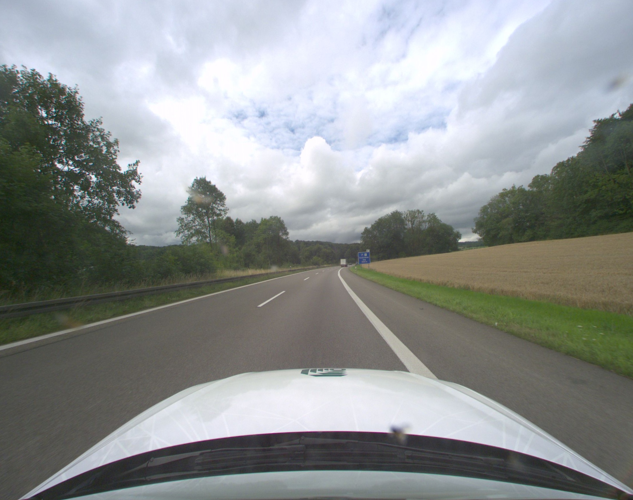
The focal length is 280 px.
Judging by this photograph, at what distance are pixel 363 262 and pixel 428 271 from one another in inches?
1307

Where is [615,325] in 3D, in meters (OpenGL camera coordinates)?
(6.95, -1.75, -6.23)

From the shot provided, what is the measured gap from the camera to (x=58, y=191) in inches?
431

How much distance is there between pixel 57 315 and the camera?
24.7ft

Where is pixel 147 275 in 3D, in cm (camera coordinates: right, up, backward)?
(-940, -147, -1543)

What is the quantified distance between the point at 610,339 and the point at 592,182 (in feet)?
272

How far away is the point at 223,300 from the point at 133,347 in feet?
23.1

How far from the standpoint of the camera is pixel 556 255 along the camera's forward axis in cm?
3200

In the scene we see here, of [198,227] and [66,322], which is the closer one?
[66,322]

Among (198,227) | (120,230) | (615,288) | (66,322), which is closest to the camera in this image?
(66,322)

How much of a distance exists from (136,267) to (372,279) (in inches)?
714

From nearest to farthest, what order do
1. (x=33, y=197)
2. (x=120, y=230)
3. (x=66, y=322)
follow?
(x=66, y=322) < (x=33, y=197) < (x=120, y=230)

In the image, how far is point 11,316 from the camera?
627cm

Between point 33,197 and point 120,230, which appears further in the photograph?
point 120,230

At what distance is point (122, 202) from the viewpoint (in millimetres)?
19065

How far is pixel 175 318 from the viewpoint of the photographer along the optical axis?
827cm

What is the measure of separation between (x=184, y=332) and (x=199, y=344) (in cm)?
132

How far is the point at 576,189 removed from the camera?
66.7 m

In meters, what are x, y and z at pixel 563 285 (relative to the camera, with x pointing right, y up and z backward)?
(12.91, -1.88, -14.20)

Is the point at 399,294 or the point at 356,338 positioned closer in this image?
the point at 356,338

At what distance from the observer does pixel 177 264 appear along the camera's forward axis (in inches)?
728

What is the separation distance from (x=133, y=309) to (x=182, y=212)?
47482mm

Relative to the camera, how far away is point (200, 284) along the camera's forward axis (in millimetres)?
15880
